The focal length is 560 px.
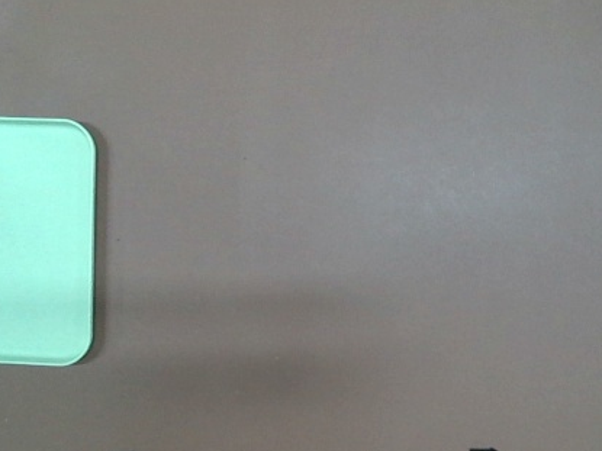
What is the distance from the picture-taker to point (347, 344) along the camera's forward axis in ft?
1.946

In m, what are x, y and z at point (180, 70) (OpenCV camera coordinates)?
(-0.127, -0.164, 0.616)

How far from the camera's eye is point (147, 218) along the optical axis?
618 mm

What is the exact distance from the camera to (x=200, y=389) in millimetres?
610

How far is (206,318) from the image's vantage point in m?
0.610

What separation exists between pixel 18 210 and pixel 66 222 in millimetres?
55

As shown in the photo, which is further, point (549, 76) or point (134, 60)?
point (134, 60)

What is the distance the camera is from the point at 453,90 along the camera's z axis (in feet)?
1.914

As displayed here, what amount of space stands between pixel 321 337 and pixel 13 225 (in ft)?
1.165

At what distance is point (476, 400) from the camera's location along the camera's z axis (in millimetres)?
577

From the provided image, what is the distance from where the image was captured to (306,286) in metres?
0.599

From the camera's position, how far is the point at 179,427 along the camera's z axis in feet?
2.010

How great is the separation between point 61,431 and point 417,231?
1.471 ft

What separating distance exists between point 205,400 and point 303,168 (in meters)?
0.273

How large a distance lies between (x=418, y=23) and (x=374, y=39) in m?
0.048

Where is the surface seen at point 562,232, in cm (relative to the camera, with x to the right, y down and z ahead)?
(27.4, 0.7, 56.9)

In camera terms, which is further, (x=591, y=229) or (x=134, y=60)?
(x=134, y=60)

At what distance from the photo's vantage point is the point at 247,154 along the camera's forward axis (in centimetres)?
60.7

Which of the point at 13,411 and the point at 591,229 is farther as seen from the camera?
the point at 13,411

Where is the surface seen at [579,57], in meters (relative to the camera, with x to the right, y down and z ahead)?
(0.289, -0.175, 0.569)

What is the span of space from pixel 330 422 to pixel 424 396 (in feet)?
0.345
